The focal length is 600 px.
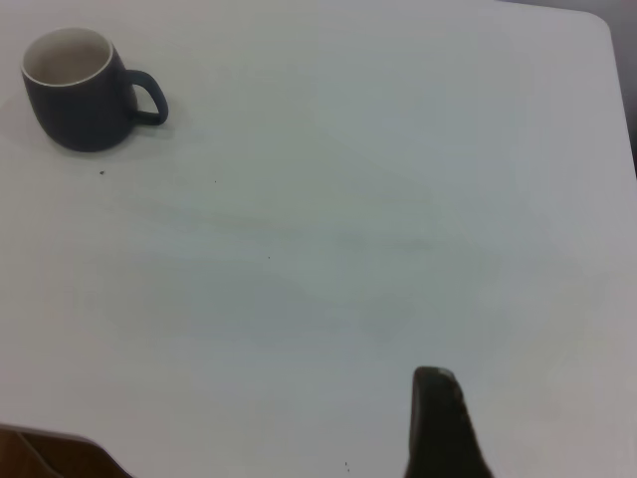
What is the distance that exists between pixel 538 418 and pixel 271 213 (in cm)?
28.1

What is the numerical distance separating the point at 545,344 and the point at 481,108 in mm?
262

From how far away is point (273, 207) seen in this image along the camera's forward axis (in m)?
0.562

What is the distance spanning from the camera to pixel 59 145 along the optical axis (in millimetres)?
596

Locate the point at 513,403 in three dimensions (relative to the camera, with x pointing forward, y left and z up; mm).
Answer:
(467, -153, -122)

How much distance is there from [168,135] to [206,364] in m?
0.247

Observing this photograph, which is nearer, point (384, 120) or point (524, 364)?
point (524, 364)

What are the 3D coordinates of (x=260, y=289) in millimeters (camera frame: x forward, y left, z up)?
(516, 45, -39)

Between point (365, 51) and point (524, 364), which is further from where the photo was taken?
point (365, 51)

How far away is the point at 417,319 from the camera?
1.653ft

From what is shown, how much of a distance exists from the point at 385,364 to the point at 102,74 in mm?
351

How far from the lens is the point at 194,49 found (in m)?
0.672

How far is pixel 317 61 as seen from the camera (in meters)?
0.665

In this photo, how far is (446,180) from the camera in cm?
58.2

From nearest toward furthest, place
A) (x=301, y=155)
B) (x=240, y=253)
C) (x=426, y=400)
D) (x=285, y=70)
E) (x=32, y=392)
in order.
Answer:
(x=426, y=400), (x=32, y=392), (x=240, y=253), (x=301, y=155), (x=285, y=70)

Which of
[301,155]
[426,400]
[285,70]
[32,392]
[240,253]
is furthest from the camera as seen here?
[285,70]

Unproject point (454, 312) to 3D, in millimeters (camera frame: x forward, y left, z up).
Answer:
(508, -118, -57)

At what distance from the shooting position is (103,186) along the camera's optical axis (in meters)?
0.571

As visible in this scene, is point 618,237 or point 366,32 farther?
point 366,32

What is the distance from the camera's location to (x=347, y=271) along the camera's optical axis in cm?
52.7

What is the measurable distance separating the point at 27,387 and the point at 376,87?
43.7 centimetres

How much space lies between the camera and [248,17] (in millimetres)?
702

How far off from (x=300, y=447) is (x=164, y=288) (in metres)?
0.176
